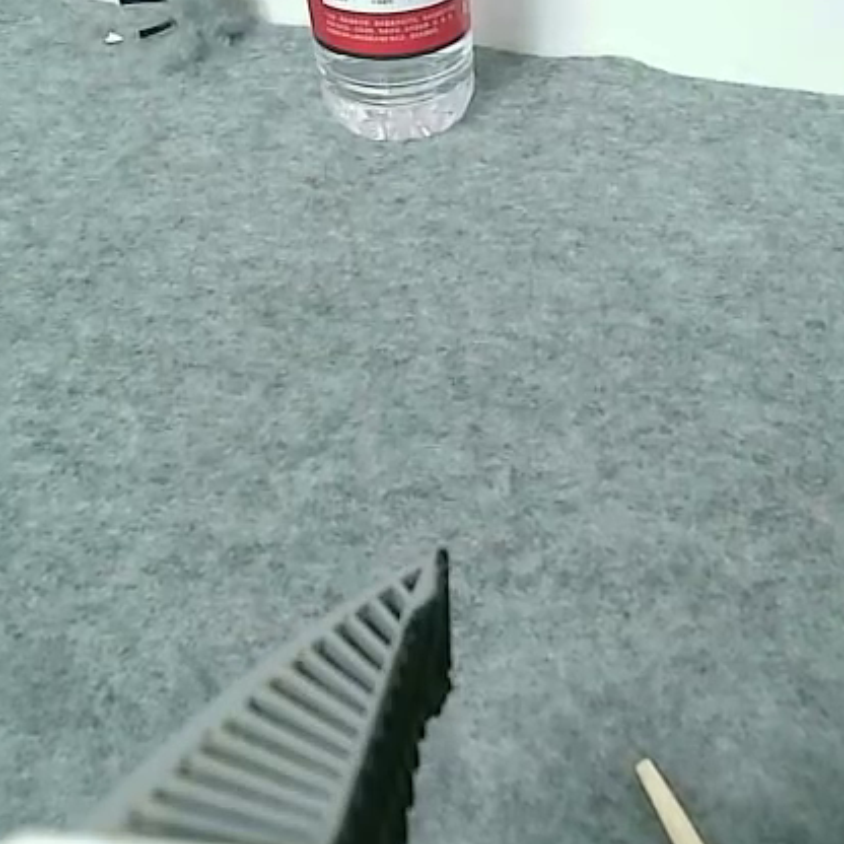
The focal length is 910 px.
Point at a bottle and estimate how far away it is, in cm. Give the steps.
Position in the image: (384, 23)
Endpoints: (314, 38), (472, 29)
Size in the image = √((472 − 314)² + (38 − 29)²) = 158 px
Actual size ≈ 5.9 cm
Distance from the camera = focal length × actual size ÷ size in the image = 910 × 5.9 ÷ 158 = 34.0 cm
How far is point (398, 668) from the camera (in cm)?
9.8
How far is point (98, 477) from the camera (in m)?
0.249
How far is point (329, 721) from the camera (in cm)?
9.0
